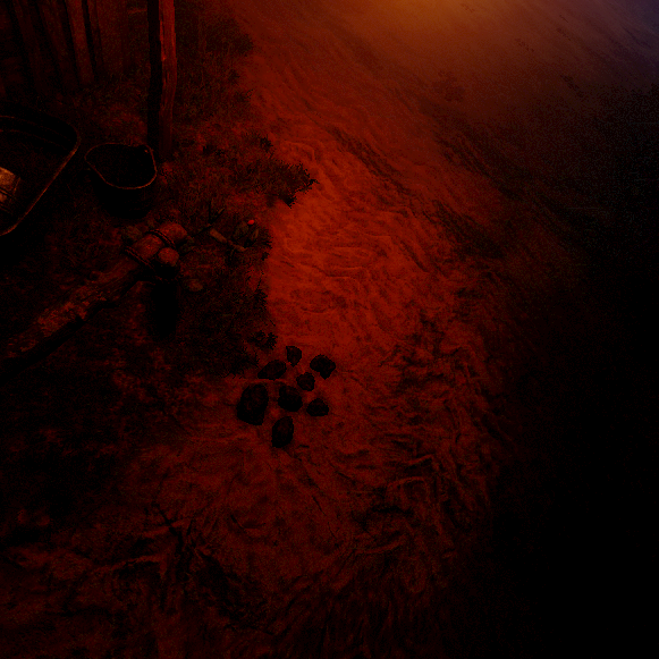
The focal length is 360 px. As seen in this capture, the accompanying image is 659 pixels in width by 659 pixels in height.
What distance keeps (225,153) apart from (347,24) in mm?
4951

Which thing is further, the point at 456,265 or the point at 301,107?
the point at 301,107

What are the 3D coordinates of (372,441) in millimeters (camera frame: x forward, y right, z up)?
(2995, 361, -936)

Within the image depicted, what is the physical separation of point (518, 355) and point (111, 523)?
4128 mm

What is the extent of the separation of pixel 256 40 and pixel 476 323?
4.84 meters

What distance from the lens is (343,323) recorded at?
11.3 feet

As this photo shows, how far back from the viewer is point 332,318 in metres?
3.43

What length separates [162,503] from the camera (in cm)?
225

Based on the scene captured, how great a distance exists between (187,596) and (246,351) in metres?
1.64

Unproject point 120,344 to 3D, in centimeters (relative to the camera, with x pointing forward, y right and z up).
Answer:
(260, -149, -11)

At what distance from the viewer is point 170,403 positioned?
256 centimetres

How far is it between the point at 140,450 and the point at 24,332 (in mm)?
1062

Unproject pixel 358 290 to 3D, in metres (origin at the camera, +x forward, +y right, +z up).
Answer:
(3.71, 0.30, 0.39)

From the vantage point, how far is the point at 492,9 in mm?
11225

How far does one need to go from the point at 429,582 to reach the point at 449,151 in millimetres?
5884

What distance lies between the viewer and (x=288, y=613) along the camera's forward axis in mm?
2230

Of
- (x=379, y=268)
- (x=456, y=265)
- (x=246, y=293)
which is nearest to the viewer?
(x=246, y=293)

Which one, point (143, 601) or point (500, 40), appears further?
point (500, 40)

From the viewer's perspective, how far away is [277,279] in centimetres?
342

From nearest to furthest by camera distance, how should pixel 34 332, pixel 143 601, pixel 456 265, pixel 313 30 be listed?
1. pixel 34 332
2. pixel 143 601
3. pixel 456 265
4. pixel 313 30

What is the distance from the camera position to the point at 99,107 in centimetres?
347

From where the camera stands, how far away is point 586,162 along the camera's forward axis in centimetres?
812
